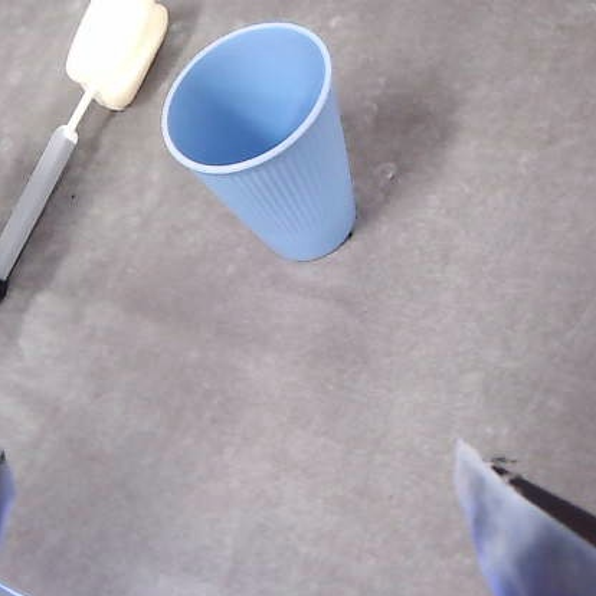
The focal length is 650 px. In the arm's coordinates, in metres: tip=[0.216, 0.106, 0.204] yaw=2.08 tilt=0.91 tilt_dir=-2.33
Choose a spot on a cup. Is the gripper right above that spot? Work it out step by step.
Cup: at (249, 115)
Where the gripper would land: (387, 590)
Gap right in the image: about -0.040 m
Gap up in the image: about 0.234 m
Image right, in the arm's axes = (cos(yaw), sin(yaw)) = (cos(2.08), sin(2.08)) = (-0.487, 0.873)
Image up, in the arm's axes = (-sin(yaw), cos(yaw)) = (-0.873, -0.487)
Move = gap right * image right + gap up * image up = -0.040 * (-0.487, 0.873) + 0.234 * (-0.873, -0.487) = (-0.185, -0.149) m
New position = tip + move = (0.216, 0.106) + (-0.185, -0.149) = (0.031, -0.043) m
Length of the move = sqrt((-0.185)^2 + (-0.149)^2) = 0.238 m
Lined up (within 0.02 m)? 0.238 >= 0.02, so no
